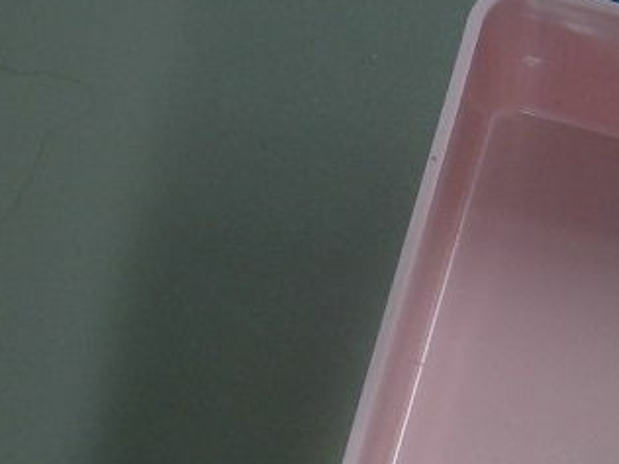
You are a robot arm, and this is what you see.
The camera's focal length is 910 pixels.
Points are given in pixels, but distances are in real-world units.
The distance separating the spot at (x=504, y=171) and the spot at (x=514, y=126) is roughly 1.8 centimetres.
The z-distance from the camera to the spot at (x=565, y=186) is 34.3 centimetres.
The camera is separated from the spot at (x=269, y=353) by 35.7 centimetres.
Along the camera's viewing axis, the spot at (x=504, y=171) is 34.8 centimetres out.
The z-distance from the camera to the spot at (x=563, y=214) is 34.2 centimetres.
